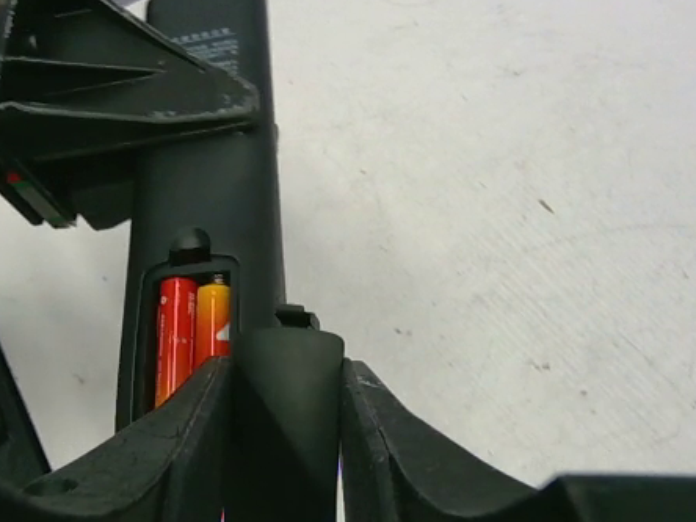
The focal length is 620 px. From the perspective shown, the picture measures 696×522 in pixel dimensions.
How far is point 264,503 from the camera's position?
0.446ft

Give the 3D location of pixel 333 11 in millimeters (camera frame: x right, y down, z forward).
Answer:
(-13, -212, 539)

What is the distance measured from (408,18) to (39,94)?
0.392 m

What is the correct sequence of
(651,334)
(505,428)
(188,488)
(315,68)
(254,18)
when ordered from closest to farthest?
(188,488), (254,18), (505,428), (651,334), (315,68)

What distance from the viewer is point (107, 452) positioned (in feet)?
0.277

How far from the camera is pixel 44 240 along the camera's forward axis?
0.427 meters

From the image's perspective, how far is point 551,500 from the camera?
0.035 m

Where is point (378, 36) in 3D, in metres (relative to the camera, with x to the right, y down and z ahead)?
(0.024, -0.182, 0.517)

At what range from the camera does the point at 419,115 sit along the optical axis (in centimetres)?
46.8

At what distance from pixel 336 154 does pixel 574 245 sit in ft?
0.567

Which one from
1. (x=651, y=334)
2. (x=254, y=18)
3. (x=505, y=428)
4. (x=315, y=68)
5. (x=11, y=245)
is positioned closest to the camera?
(x=254, y=18)

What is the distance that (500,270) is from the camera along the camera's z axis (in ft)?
1.285

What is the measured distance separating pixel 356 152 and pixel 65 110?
11.21 inches

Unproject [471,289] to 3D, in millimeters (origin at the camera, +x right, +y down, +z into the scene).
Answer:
(75, 18, 386)

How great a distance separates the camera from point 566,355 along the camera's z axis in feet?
1.179

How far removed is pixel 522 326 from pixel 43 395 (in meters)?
0.294

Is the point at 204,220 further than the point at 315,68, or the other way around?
the point at 315,68

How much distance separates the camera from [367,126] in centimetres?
46.4

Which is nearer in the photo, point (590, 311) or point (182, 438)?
point (182, 438)

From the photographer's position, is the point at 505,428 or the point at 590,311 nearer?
the point at 505,428

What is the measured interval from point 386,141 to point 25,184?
0.295 m

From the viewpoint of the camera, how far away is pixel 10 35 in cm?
19.6

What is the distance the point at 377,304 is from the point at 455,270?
0.054 m
